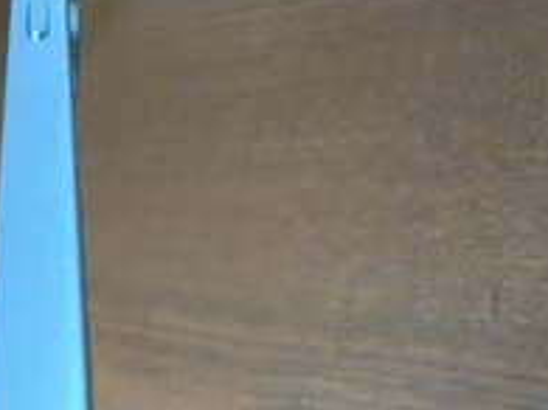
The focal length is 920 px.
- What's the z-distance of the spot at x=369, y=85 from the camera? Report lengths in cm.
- 38.8 cm
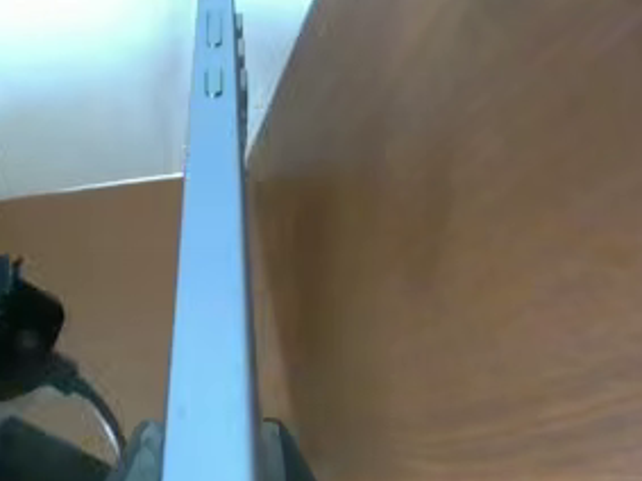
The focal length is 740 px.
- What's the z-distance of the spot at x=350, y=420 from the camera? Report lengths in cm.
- 72.1 cm
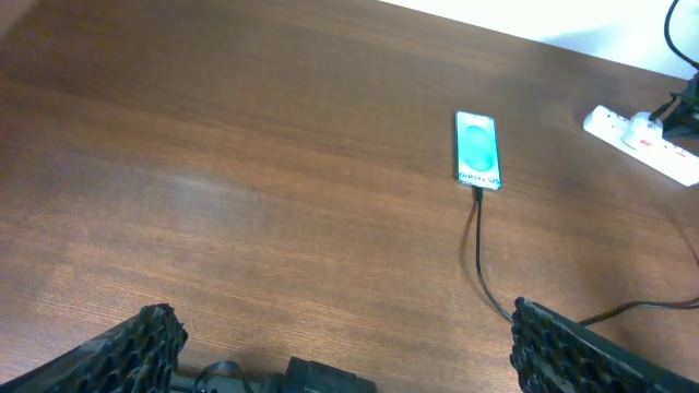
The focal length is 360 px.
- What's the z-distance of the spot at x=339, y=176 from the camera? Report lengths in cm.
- 51.1 cm
